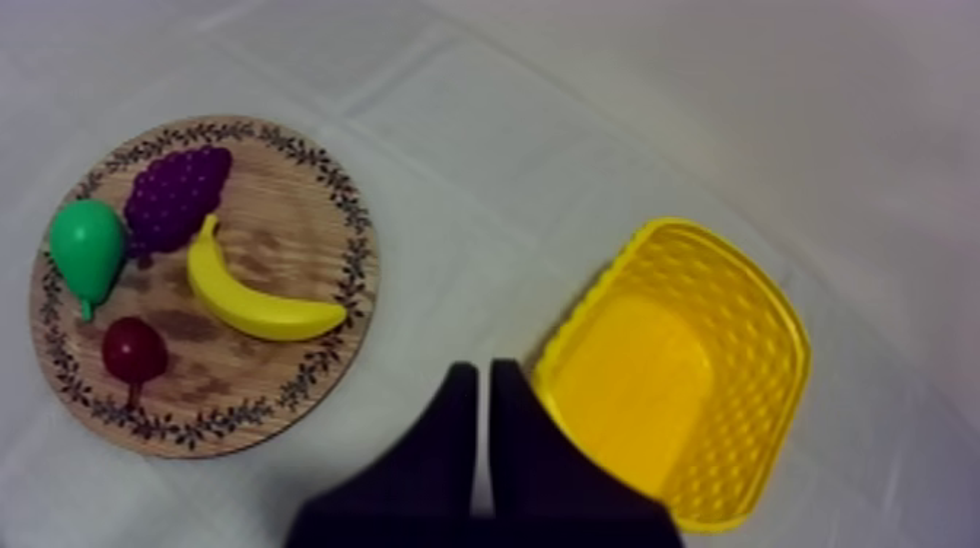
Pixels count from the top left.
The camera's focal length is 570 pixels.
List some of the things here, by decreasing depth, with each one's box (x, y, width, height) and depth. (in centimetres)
- yellow plastic basket: [532, 219, 277, 313], 47.5 cm
- round wooden board: [29, 117, 350, 341], 44.1 cm
- purple toy grapes: [124, 146, 108, 119], 37.6 cm
- yellow toy banana: [188, 214, 159, 127], 36.7 cm
- green toy pear: [50, 200, 75, 121], 33.9 cm
- red toy cherry: [102, 316, 66, 92], 33.0 cm

